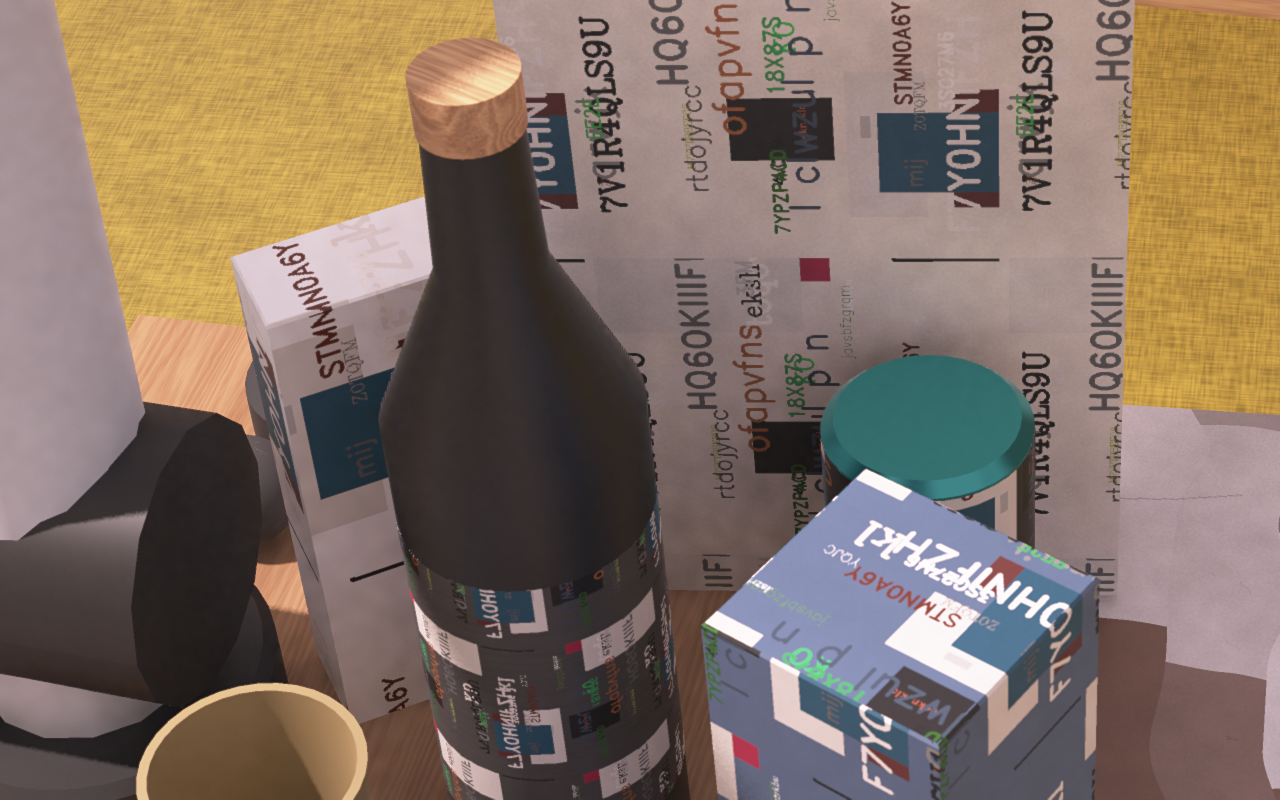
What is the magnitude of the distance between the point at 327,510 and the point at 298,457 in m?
0.026

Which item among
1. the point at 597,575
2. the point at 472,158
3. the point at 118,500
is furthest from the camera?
the point at 118,500

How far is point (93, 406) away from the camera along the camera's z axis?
90.8 centimetres

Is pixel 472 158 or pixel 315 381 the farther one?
pixel 315 381

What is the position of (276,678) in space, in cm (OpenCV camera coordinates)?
(-12.1, 9.2, 100.7)

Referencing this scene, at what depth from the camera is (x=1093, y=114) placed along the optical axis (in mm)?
906

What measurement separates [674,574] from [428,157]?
300 millimetres

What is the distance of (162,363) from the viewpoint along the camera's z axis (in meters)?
1.175

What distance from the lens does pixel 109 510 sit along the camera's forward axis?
0.918m

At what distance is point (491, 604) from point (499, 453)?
0.054 m

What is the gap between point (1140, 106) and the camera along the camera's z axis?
2277 mm

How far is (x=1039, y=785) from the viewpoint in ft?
2.566

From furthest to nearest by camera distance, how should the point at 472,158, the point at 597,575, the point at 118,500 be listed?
the point at 118,500, the point at 597,575, the point at 472,158

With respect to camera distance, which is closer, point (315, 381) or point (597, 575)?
point (597, 575)

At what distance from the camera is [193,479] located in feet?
3.095

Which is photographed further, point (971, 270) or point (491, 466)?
point (971, 270)

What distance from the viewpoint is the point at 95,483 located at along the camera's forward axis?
92.2cm

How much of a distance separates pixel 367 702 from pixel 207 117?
1.408 metres

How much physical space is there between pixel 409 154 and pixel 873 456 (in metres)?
1.423

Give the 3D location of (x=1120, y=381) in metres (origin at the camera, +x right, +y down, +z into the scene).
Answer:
(0.154, -0.006, 0.974)

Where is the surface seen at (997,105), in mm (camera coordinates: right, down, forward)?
(107, -88, 907)

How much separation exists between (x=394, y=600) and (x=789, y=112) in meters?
0.212

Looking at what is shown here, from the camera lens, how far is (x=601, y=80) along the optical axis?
3.003 ft
